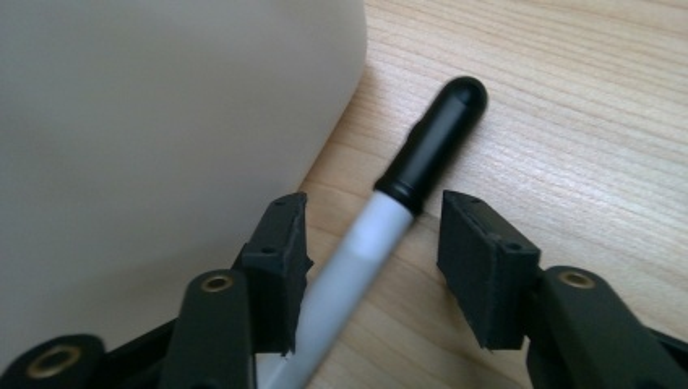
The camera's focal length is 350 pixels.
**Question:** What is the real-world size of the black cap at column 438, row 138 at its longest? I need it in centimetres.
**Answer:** 3.8

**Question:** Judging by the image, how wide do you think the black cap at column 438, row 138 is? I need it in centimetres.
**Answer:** 1.2

